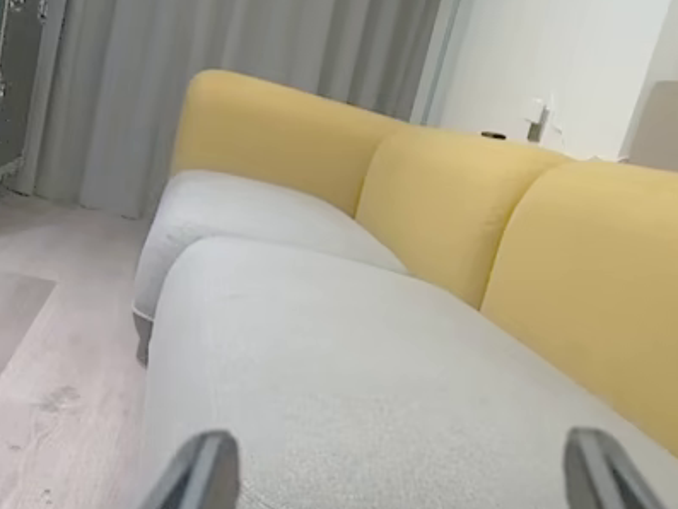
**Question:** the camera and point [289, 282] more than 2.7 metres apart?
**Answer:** no

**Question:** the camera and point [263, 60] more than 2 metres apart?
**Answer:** yes

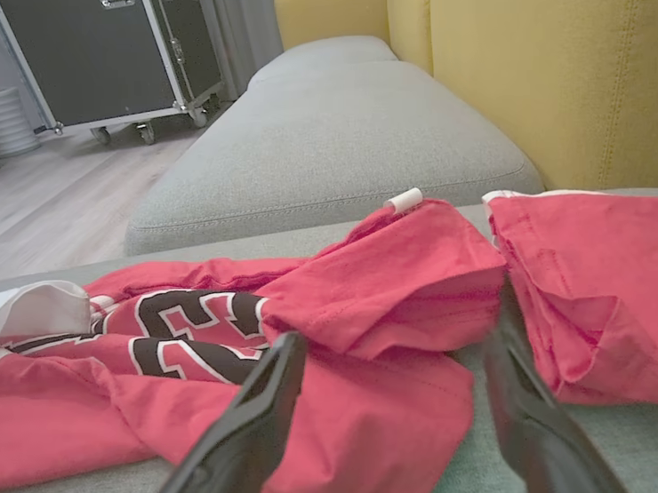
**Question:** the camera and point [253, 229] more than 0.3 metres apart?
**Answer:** yes

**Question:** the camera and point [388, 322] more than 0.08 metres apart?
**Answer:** yes

